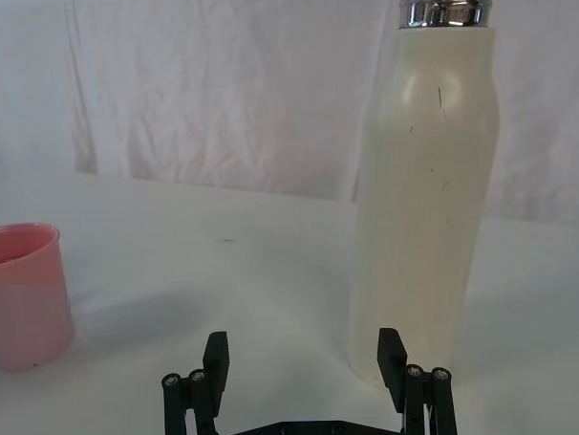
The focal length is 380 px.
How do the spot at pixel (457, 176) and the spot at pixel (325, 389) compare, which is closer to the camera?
That would be the spot at pixel (457, 176).
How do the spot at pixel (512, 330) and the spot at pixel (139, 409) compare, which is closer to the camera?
That would be the spot at pixel (139, 409).
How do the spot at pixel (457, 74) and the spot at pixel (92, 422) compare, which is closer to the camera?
That would be the spot at pixel (457, 74).
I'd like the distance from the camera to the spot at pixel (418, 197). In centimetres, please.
Close to 18.0 cm.
